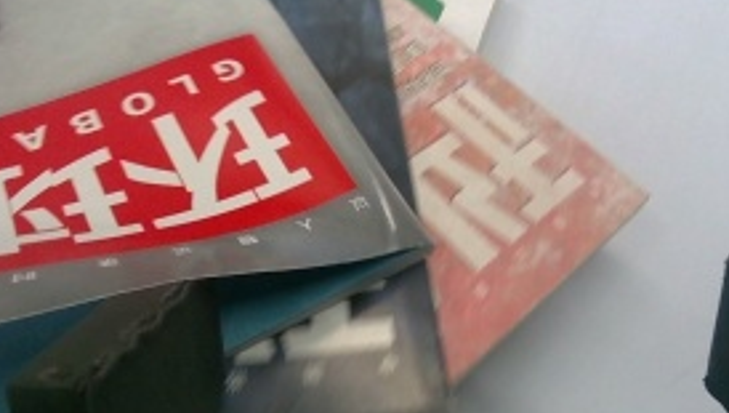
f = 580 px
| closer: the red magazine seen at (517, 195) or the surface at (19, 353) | surface at (19, 353) |
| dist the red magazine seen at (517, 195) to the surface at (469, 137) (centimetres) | 2 |
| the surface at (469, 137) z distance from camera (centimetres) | 14 |
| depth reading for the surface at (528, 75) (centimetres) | 19 |
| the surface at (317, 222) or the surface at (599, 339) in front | surface at (317, 222) |
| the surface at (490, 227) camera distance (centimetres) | 13 |
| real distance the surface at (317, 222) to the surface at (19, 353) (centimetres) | 5 |
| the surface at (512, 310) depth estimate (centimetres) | 12 |
